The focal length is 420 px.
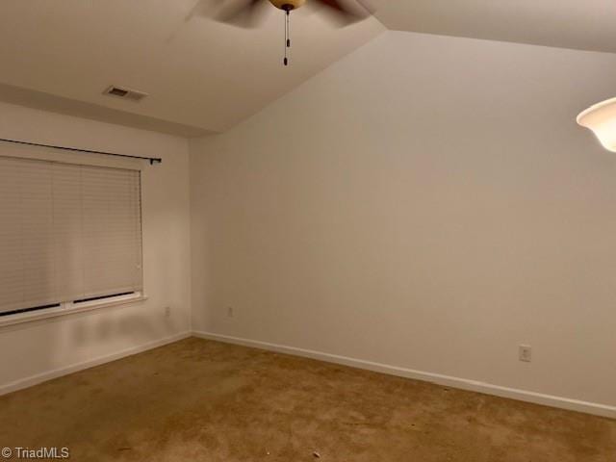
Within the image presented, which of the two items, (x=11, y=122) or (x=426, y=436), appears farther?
(x=11, y=122)

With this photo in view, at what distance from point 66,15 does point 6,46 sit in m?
0.44

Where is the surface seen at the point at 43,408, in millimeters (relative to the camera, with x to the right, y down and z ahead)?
(-1874, 1260, 2975)

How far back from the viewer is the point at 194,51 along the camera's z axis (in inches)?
120

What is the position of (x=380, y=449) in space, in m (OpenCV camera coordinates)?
(0.43, 1.28, 2.47)

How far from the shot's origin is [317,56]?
3.59 metres

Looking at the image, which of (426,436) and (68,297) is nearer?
(426,436)

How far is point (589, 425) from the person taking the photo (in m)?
2.74

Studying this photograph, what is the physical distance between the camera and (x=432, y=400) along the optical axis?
311 centimetres

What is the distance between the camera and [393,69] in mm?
3547

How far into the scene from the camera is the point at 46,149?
3.45 metres

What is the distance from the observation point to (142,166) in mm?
4266

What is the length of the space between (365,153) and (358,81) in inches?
25.3

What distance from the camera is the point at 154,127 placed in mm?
4176

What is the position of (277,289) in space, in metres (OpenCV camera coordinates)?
(-0.31, 0.59, 4.24)

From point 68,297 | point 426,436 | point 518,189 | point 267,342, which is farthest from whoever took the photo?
point 267,342

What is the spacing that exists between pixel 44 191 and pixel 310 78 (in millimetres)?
2513

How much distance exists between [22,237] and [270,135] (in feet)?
7.66

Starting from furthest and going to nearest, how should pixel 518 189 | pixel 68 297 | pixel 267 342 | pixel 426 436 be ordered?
1. pixel 267 342
2. pixel 68 297
3. pixel 518 189
4. pixel 426 436

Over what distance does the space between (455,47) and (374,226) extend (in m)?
1.56

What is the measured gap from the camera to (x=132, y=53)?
287 cm

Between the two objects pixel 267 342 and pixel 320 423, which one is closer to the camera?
pixel 320 423

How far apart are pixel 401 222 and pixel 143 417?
7.97ft
